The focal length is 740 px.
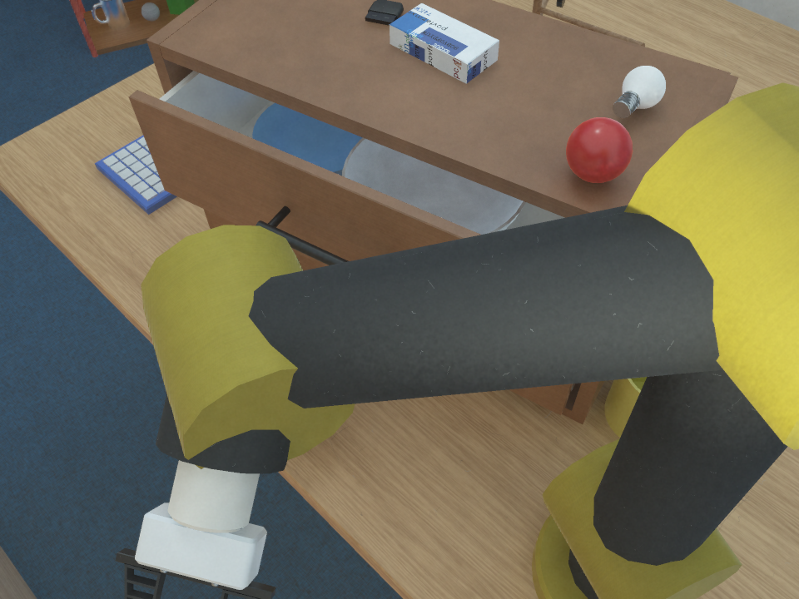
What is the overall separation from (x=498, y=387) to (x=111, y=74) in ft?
7.406

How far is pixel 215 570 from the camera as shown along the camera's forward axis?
459 millimetres

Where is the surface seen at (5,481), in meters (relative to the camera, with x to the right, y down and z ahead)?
(-0.798, 0.368, 1.503)

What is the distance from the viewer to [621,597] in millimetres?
557

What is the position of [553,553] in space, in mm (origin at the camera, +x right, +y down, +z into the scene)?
(142, 235, 687)

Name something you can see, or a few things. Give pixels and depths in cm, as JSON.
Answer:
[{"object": "plug", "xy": [384, 12], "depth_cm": 73.1}, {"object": "ball", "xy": [599, 150], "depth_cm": 55.6}]

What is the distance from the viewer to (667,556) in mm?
529

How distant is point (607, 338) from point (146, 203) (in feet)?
2.649

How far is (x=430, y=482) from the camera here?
0.768 meters

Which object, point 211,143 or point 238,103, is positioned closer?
point 211,143

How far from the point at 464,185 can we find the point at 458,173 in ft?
0.543

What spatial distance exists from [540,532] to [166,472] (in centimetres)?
101.5

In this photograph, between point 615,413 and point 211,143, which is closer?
point 211,143

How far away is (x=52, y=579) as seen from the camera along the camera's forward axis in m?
1.385

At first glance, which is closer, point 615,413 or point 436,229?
point 436,229

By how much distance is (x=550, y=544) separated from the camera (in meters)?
0.692

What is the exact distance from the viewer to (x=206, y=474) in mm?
453

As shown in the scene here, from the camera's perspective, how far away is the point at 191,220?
3.267 ft
